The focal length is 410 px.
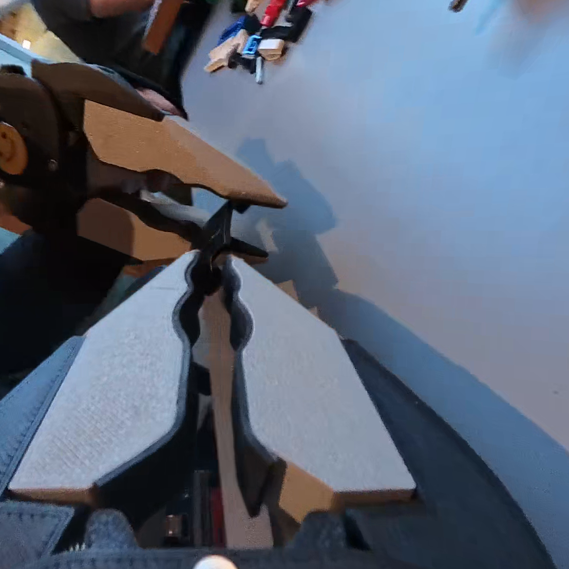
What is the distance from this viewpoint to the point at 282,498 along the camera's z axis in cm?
6.9

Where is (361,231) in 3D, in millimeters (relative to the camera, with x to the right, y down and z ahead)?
(31, -23, 192)

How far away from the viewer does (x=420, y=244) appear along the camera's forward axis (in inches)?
6.40

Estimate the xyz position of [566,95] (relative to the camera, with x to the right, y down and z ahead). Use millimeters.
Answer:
(80, -56, 141)

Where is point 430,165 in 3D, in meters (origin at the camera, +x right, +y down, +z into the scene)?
(0.053, -0.046, 0.174)

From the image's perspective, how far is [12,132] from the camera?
188 mm

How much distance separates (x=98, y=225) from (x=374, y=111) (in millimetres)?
149

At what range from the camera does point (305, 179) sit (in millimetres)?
248

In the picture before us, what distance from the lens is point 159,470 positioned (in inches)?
2.57

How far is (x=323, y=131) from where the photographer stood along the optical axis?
0.250m

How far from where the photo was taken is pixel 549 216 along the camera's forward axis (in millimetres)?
130

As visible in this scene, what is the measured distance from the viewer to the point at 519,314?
0.414 feet

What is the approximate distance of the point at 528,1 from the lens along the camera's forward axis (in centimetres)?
16.6

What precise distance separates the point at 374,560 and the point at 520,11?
0.186 metres
